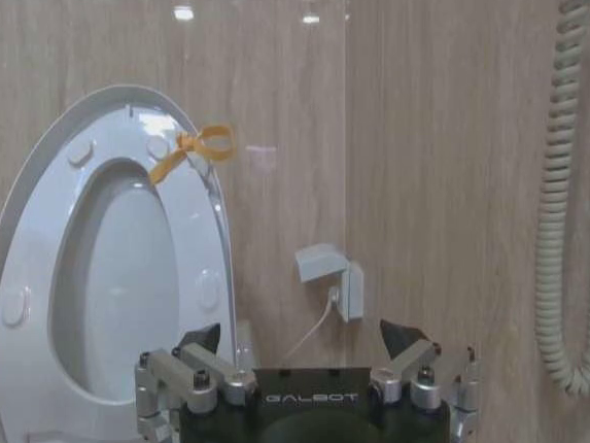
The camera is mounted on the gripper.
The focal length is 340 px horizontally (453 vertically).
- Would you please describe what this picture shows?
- A robot gripper is in front of a white toilet with its seat raised and an orange strap attached, beside a wood-patterned wall with a white outlet and a coiled cord.
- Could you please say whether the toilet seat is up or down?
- It is up
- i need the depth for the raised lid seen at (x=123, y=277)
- 57.4 cm
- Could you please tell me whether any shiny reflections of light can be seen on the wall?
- Yes, small bright reflections
